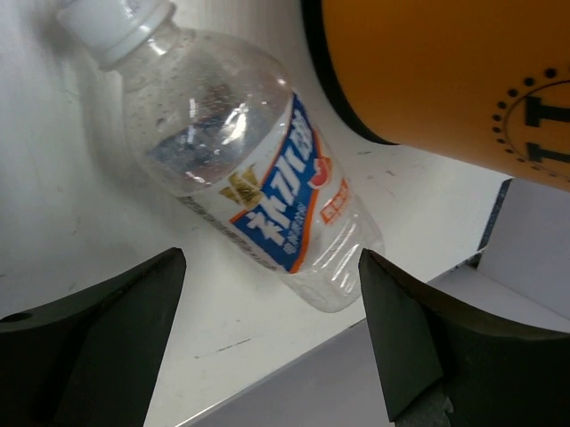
<question>How far away does the point at (367, 355) sit from the point where this was shot?
(A) 264mm
(B) 399mm</question>
<answer>(B) 399mm</answer>
<question>What is the depth value of the point at (75, 140)?
(A) 231mm
(B) 144mm</question>
<answer>(B) 144mm</answer>
<question>How much is the distance from the point at (200, 289) to the point at (34, 382)?
(A) 84mm
(B) 157mm</question>
<answer>(B) 157mm</answer>
<question>Depth of the point at (34, 382) from the viewer?
(A) 63mm
(B) 39mm</question>
<answer>(A) 63mm</answer>
